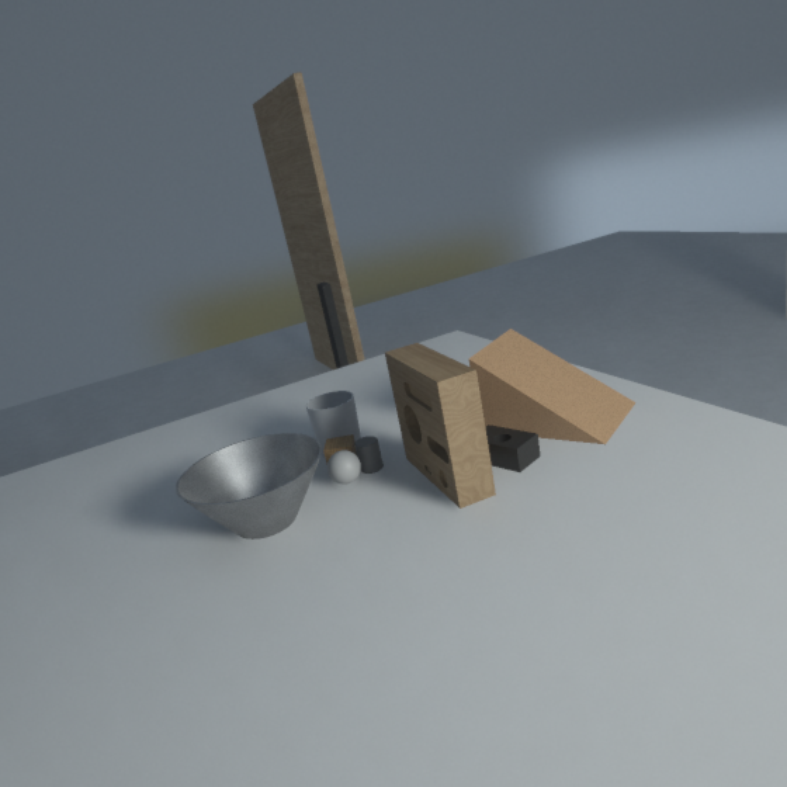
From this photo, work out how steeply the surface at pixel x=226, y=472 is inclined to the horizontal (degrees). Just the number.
57
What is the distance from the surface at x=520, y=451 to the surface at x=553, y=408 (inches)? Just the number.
3.7
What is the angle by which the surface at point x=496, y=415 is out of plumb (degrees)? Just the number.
0
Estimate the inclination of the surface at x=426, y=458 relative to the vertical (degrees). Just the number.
0
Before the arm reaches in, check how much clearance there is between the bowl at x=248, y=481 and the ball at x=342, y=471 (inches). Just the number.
1.3
